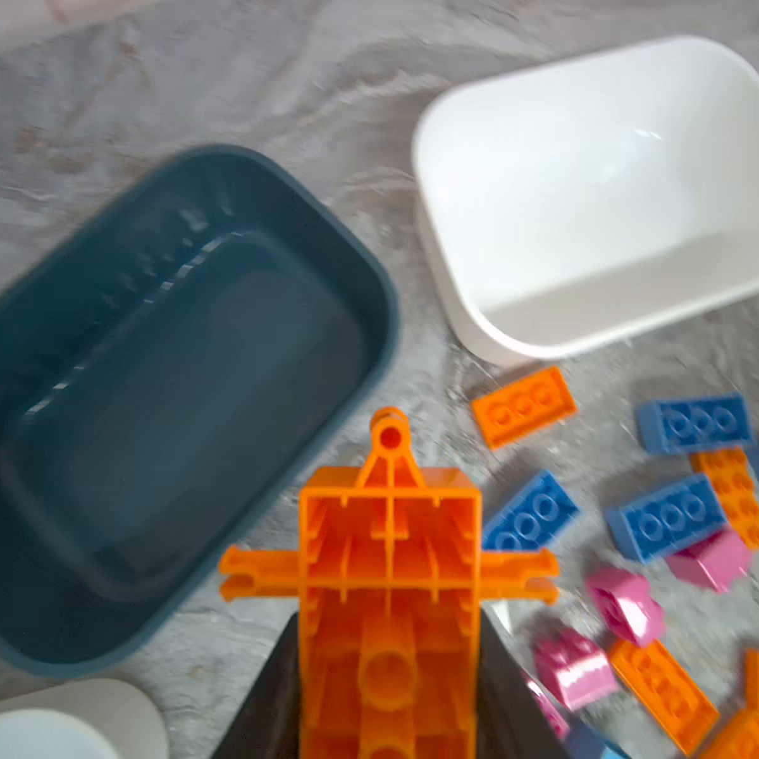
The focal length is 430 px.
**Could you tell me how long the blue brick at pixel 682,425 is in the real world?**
It comes to about 0.072 m.

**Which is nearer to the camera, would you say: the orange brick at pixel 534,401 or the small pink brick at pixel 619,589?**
The small pink brick is nearer the lens.

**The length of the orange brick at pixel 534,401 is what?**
Best guess, 0.067 m.

